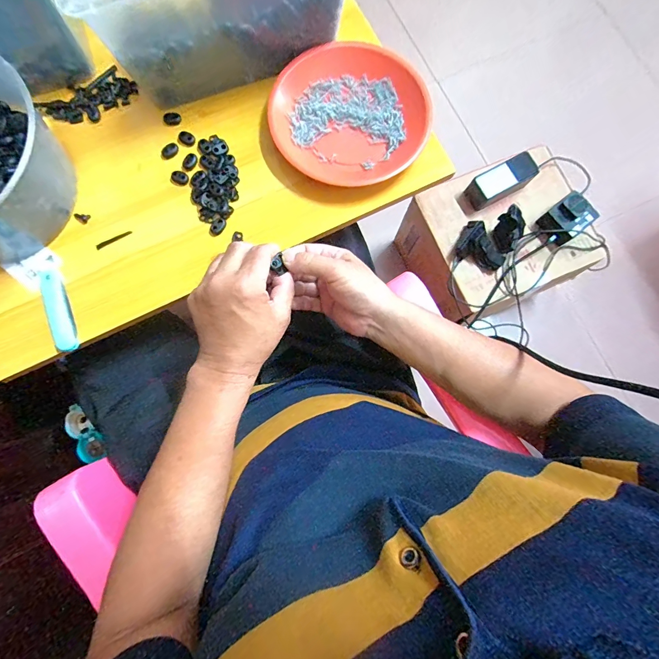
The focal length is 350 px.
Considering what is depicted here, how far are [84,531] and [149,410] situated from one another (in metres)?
0.136

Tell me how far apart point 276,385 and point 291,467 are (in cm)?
17.0

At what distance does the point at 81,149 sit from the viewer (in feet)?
1.464

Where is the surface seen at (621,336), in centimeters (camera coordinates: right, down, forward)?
(74.9, 1.7, 89.9)

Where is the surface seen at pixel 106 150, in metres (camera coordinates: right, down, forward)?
(-0.287, -0.230, 0.449)

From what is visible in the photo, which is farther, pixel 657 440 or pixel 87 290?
pixel 87 290

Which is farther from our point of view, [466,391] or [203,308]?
[466,391]

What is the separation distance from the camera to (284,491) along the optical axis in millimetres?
293

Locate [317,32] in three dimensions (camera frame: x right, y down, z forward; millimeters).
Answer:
(-15, -362, 427)

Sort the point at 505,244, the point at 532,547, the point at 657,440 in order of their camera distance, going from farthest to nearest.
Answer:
1. the point at 505,244
2. the point at 657,440
3. the point at 532,547

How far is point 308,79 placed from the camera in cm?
44.8

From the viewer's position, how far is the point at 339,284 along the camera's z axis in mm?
344

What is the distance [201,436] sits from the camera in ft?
1.007

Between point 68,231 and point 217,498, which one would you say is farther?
point 68,231

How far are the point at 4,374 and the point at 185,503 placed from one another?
0.292m

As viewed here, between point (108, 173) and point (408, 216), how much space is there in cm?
57.4

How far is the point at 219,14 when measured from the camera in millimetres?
371

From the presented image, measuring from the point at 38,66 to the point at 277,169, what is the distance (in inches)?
13.56

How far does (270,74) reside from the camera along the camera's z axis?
451mm

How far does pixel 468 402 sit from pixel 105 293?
1.427ft

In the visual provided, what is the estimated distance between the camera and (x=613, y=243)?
856 mm

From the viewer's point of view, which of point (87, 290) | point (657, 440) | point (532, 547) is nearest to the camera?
point (532, 547)

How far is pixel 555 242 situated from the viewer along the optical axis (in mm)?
705
